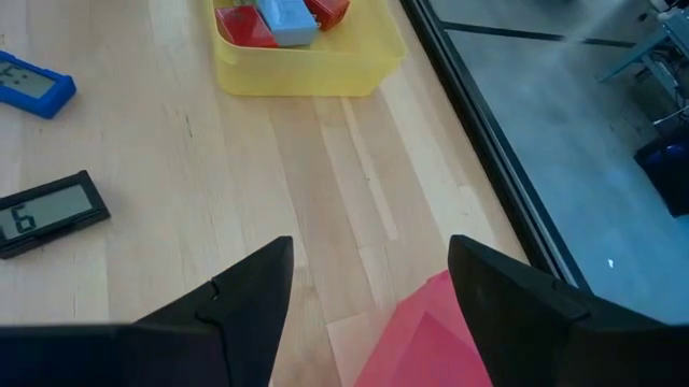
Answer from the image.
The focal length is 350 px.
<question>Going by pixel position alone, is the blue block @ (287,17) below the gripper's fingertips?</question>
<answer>No.</answer>
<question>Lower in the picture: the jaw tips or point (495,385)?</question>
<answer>Point (495,385).</answer>
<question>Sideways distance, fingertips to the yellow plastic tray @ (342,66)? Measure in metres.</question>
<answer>0.011 metres to the left.</answer>
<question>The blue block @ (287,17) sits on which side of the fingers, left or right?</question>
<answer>Left.</answer>
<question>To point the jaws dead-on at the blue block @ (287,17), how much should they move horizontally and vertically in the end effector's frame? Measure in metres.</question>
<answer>0.069 metres to the left, 0.098 metres up.</answer>
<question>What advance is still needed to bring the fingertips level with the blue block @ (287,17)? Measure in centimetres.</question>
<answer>31.2 centimetres.</answer>
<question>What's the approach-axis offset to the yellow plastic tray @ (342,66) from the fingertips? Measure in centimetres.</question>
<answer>26.0 centimetres.</answer>
